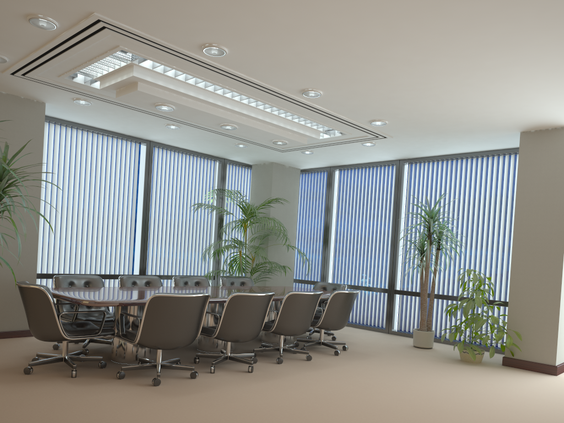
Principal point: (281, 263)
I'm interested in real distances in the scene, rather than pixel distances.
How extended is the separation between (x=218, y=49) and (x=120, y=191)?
4.31m

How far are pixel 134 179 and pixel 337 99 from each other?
13.4 ft

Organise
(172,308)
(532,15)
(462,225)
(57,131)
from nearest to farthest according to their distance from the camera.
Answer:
(532,15) → (172,308) → (57,131) → (462,225)

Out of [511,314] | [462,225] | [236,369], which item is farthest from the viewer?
[462,225]

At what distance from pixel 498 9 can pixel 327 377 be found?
361 cm

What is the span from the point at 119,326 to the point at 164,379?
933 millimetres

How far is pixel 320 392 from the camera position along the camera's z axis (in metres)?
4.55

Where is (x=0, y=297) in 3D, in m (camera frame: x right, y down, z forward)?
(-3.51, 0.42, 6.05)

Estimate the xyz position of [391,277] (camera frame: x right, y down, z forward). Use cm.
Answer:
(192, 25, 848)

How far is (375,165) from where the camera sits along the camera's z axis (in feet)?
28.8

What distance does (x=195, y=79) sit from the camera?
5.26m

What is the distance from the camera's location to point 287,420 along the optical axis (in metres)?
3.72

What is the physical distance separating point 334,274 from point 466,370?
13.0ft

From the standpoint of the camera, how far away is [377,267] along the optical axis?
8861 millimetres

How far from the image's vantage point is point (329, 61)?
441 centimetres

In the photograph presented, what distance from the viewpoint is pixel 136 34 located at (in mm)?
4057

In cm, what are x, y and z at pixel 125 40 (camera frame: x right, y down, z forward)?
(-136, -194, 422)

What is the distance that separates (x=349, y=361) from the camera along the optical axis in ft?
19.7

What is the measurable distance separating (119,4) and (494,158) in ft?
19.5

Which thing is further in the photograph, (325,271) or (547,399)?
(325,271)

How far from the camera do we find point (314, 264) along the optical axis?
989 cm

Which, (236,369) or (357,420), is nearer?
(357,420)

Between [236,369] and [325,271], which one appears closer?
[236,369]
